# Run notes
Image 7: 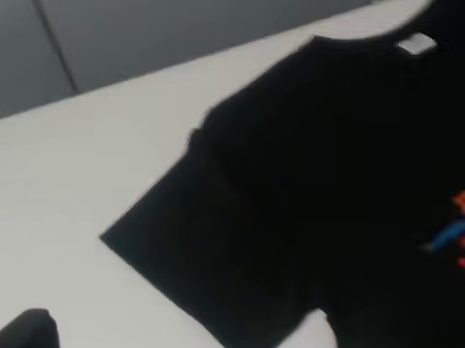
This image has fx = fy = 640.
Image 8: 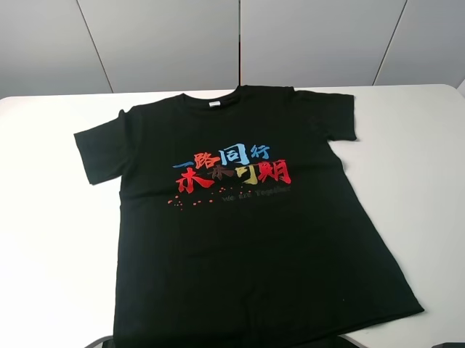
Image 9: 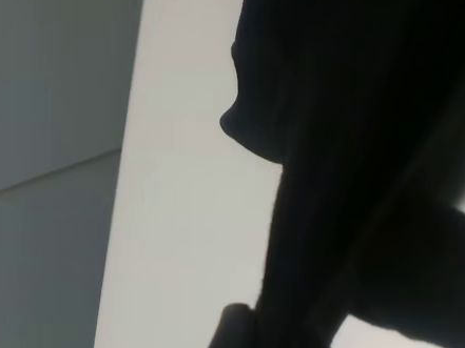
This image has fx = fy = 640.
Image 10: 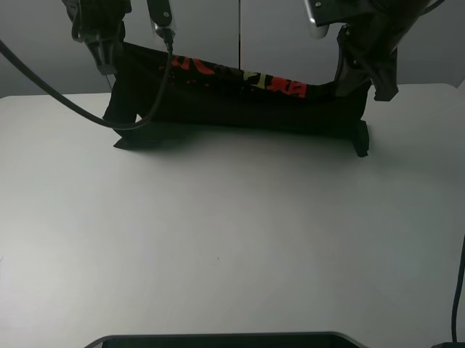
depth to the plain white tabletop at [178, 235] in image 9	43.2 cm
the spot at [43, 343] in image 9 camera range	67.9 cm
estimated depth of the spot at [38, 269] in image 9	63.6 cm
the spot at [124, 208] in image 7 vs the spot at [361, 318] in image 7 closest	The spot at [361, 318] in image 7
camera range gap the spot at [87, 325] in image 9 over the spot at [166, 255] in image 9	29.3 cm
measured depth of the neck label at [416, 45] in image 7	60.2 cm
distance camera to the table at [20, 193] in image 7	57.6 cm
